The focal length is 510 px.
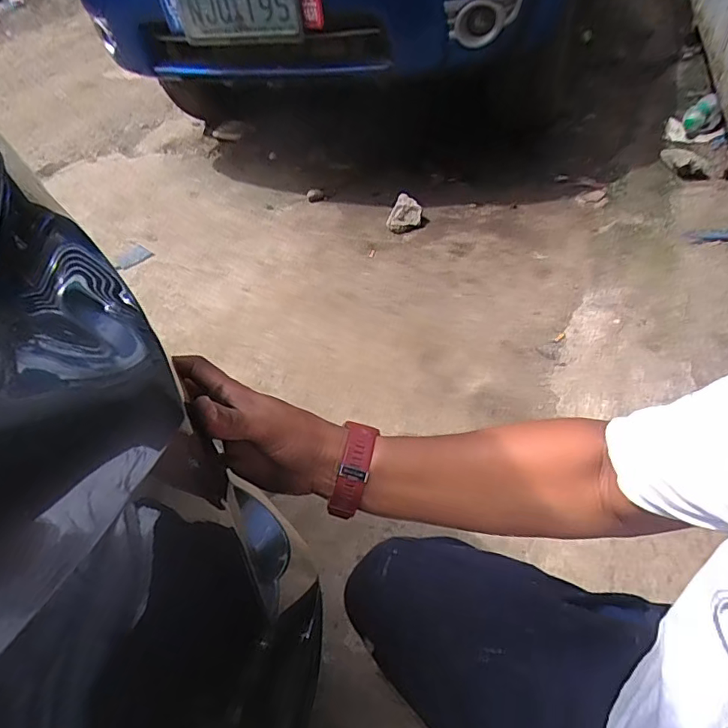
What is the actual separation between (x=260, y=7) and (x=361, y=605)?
147.5cm

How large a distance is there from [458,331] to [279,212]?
2.896ft

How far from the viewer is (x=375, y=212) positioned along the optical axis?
179.2 cm

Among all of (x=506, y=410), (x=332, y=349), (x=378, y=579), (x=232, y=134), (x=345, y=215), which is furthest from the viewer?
(x=232, y=134)

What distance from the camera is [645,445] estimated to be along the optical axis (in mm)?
361

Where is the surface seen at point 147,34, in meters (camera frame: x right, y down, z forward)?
(-0.689, -1.047, 1.613)

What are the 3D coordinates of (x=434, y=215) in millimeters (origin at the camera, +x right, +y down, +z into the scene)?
(238, -503, 1720)

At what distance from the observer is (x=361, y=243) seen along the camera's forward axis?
168.5 cm

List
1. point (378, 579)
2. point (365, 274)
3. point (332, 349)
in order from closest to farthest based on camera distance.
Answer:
point (378, 579) < point (332, 349) < point (365, 274)

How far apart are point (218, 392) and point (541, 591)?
1.349ft

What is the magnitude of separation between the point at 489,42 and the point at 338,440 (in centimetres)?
152.8

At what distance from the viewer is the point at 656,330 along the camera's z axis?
1256 mm

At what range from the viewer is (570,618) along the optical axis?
0.523 meters

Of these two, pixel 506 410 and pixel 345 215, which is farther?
pixel 345 215

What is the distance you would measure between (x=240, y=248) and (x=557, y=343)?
1071 mm

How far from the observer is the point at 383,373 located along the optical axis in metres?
1.298

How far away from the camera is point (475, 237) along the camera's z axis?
1.653 meters

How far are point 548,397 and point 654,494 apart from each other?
0.853m

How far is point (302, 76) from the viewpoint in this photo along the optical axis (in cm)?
158.0

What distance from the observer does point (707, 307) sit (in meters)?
1.282

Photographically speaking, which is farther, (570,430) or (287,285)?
(287,285)

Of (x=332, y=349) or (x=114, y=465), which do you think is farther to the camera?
(x=332, y=349)

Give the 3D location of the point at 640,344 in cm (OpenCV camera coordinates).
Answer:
(67.2, -4.8, 123.1)
